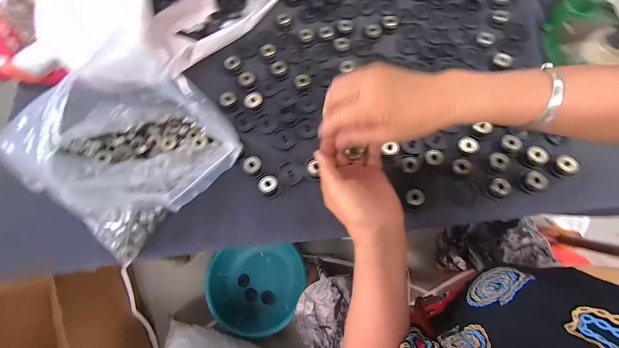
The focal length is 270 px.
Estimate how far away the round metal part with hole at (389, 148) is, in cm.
37.8
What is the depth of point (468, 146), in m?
0.373
